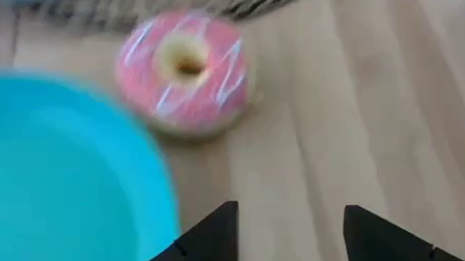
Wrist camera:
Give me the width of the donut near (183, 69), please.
about 0.079 m

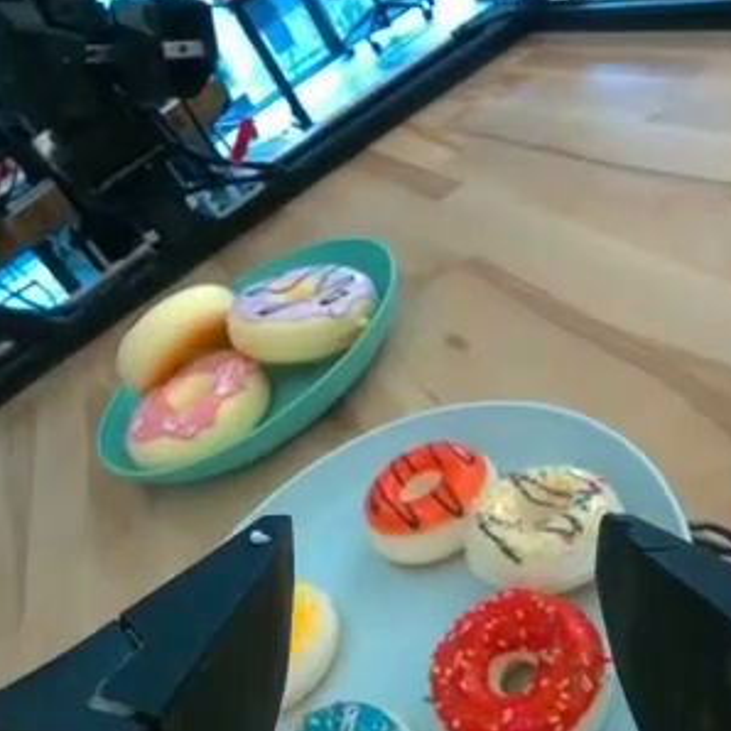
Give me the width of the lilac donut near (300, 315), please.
about 0.076 m

